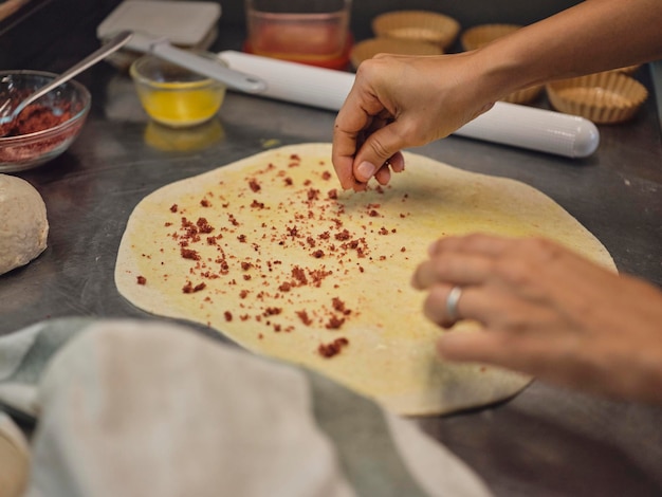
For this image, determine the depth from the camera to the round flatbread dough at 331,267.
86.8 centimetres

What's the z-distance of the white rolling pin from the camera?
103.6 centimetres

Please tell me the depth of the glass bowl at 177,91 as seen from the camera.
104.8 centimetres

